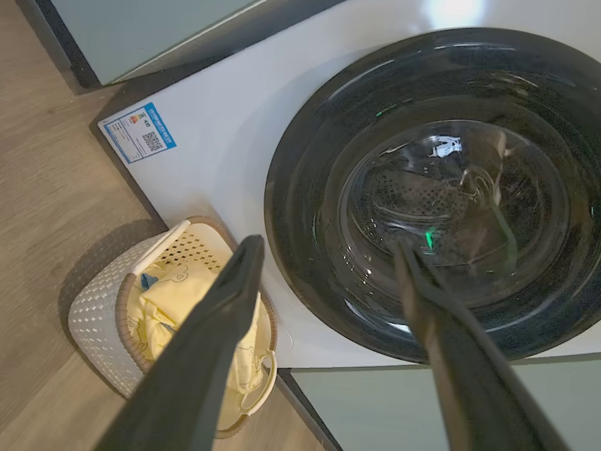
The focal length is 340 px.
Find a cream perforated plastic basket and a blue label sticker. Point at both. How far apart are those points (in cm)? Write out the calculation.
Cream perforated plastic basket: at (197, 242), depth: about 52.8 cm
Blue label sticker: at (139, 133), depth: about 50.6 cm
Difference in the image plane: about 18.7 cm
Depth difference = 52.8 - 50.6 = 2.2 cm
Straight-line distance = sqrt(difference in the image plane^2 + depth difference^2) = sqrt(18.7^2 + 2.2^2) = 18.8 cm
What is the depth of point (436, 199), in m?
0.464
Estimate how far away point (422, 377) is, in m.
0.636
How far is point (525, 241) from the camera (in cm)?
45.5
